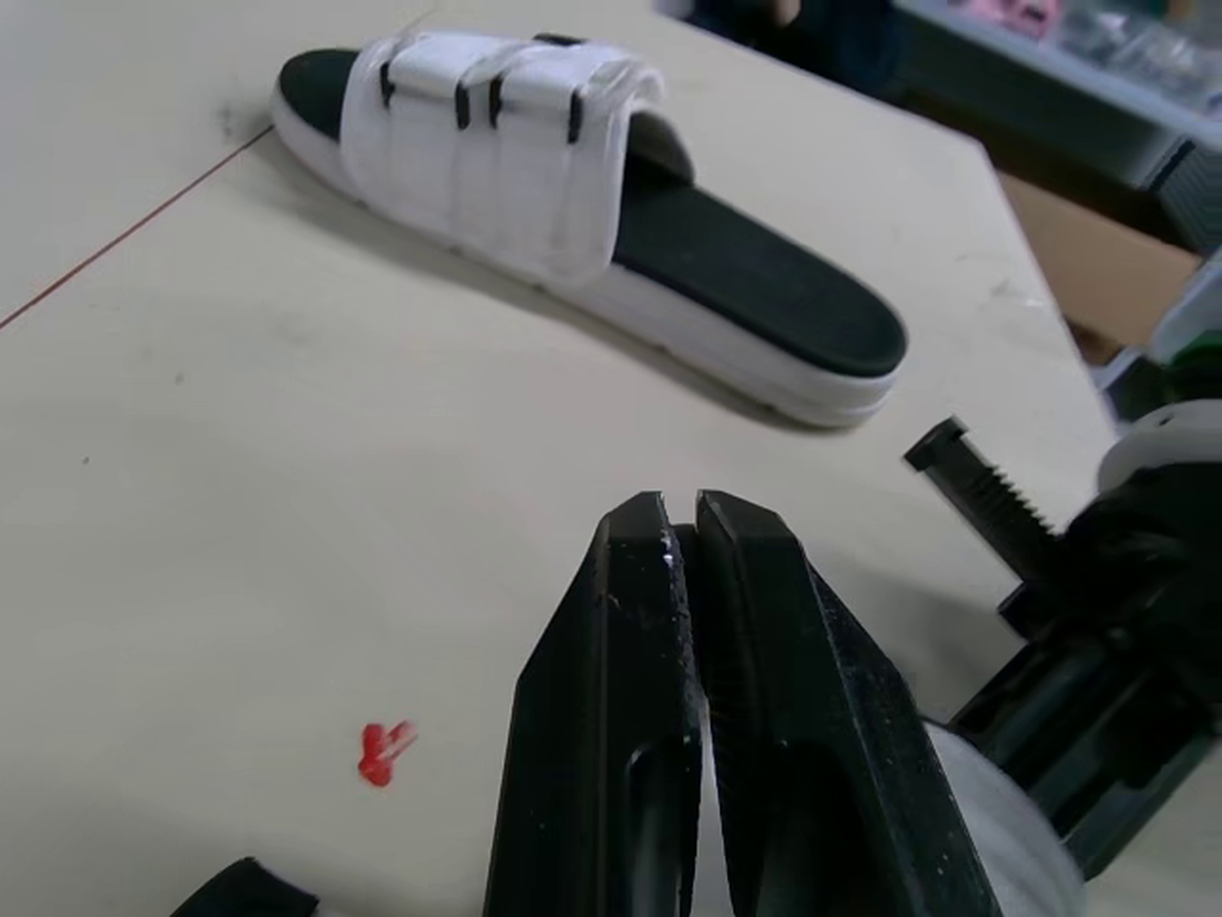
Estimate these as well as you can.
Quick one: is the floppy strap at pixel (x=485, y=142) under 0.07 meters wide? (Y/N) N
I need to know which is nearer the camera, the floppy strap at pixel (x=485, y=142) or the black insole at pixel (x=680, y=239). The floppy strap
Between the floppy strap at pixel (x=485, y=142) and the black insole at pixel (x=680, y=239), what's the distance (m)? 0.082 meters
